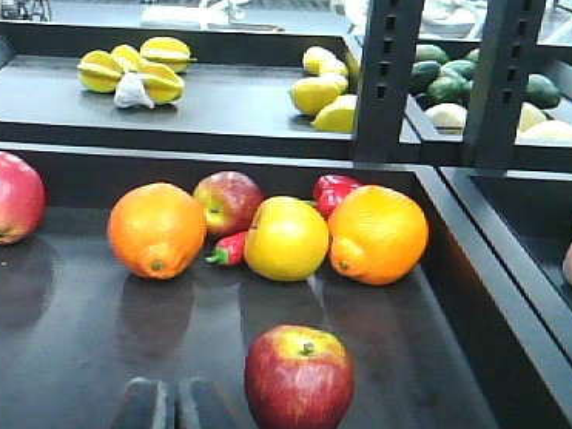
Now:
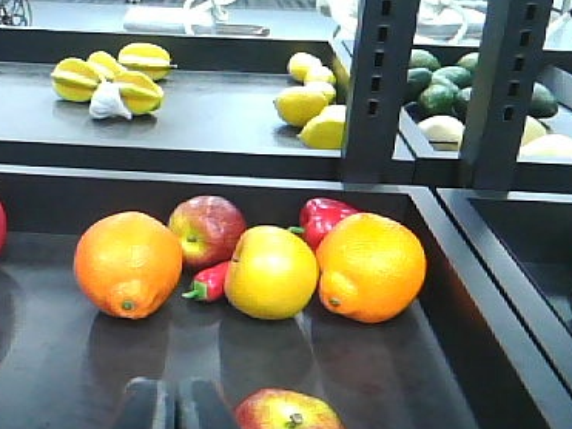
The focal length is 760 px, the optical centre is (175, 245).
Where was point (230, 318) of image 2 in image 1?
[249, 280]
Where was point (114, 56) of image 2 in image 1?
[137, 49]
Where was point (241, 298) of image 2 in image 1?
[259, 261]
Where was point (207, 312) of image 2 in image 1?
[228, 275]
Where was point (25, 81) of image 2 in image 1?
[52, 73]
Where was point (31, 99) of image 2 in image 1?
[59, 89]
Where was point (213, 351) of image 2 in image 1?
[234, 307]
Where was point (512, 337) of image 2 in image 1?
[502, 289]
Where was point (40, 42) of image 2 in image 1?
[65, 37]
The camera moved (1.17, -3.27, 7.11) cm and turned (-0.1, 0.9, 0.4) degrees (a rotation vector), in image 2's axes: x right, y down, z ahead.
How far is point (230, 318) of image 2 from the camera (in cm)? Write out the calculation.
Match in image 1: (249, 280)
Lens distortion: small
Corrected for the turn = (249, 280) rotated by (0.1, -0.9, -0.4) degrees = (237, 278)
Disparity in y = 278 − 318 = -40 px
Pixels from centre = 278 − 245 = 33 px
Depth = (focal length × move down − pixels from centre × move ahead) ÷ disparity = (760 × (-3.27) − 33 × 7.11) ÷ (-40) = (-2485.2 − 234.63) ÷ (-40) = -2719.83 ÷ (-40) = 68.0 cm
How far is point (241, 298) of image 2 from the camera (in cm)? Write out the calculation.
Match in image 1: (259, 261)
Lens distortion: small
Corrected for the turn = (259, 261) rotated by (0.1, -0.9, -0.4) degrees = (247, 259)
Disparity in y = 259 − 298 = -39 px
Pixels from centre = 259 − 245 = 14 px
Depth = (focal length × move down − pixels from centre × move ahead) ÷ disparity = (760 × (-3.27) − 14 × 7.11) ÷ (-39) = (-2485.2 − 99.54) ÷ (-39) = -2584.74 ÷ (-39) = 66.3 cm
